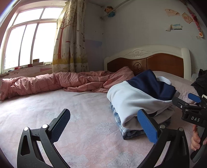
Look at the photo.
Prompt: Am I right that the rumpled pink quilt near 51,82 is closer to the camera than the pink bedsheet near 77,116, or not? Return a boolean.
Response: false

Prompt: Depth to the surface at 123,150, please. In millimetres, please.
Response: The surface at 123,150 sits about 140 mm away.

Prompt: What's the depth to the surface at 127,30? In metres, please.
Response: 1.058 m.

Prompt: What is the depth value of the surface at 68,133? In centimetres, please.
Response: 20.4 cm or so.

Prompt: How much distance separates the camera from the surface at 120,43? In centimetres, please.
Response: Depth: 121.2 cm.

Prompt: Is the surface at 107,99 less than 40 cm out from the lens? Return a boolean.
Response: false

